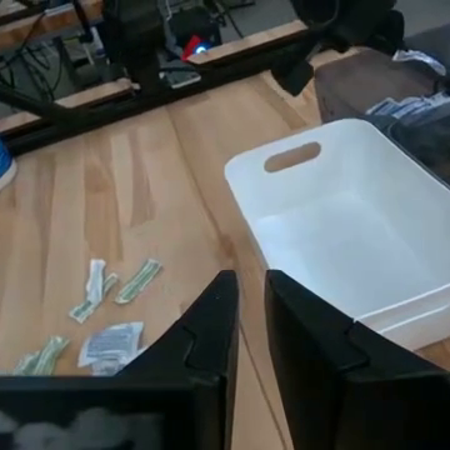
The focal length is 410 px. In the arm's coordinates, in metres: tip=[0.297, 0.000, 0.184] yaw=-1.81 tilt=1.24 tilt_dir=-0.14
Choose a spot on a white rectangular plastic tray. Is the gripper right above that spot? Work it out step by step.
White rectangular plastic tray: at (448, 228)
Where the gripper would land: below the picture
Error right in the picture ≈ 0.116 m
Error up in the picture ≈ 0.145 m
Picture right, in the arm's axes = (cos(yaw), sin(yaw)) = (cos(-1.81), sin(-1.81)) = (-0.237, -0.972)
Picture up, in the arm's axes = (-sin(yaw), cos(yaw)) = (0.972, -0.237)
Move = error right · picture right + error up · picture up = 0.116 · (-0.237, -0.972) + 0.145 · (0.972, -0.237) = (0.113, -0.147) m
Goal = tip + move = (0.297, 0.000) + (0.113, -0.147) = (0.410, -0.147) m
Length of the move = √(0.113² + (-0.147)²) = 0.185 m
Lined up (within 0.02 m)? 0.185 ≥ 0.02, so no
